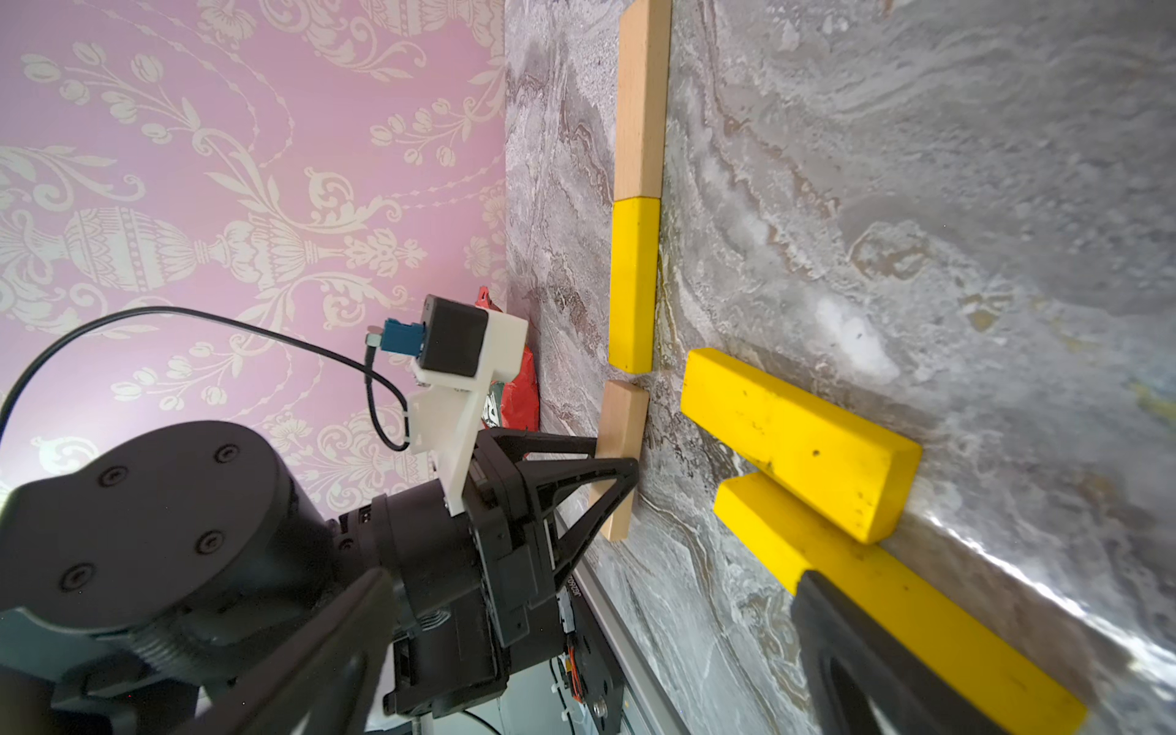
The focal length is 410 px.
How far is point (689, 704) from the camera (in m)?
0.23
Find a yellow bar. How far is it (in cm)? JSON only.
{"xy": [634, 212], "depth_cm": 22.2}
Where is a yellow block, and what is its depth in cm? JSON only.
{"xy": [847, 465], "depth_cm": 12.4}
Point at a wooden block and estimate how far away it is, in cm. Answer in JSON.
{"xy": [643, 54], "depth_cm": 20.6}
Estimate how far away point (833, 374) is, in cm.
14.2
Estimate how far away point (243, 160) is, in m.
0.46
